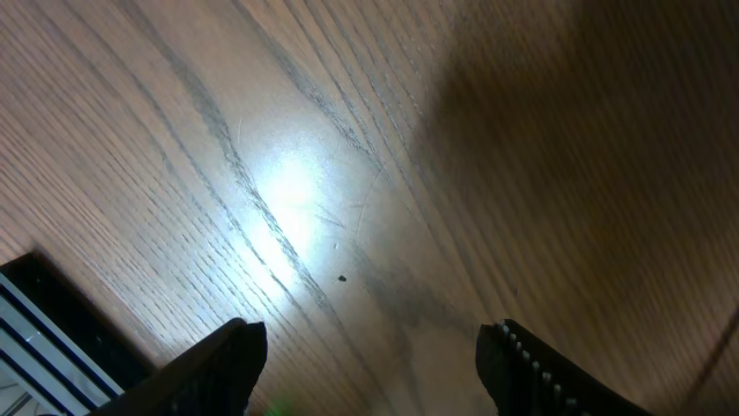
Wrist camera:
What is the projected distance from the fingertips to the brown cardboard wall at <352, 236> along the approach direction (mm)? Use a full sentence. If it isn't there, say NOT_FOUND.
NOT_FOUND
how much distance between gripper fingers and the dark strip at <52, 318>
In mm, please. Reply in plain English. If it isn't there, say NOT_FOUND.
Straight-line range from the fingertips to the dark strip at <52, 318>: 233 millimeters.
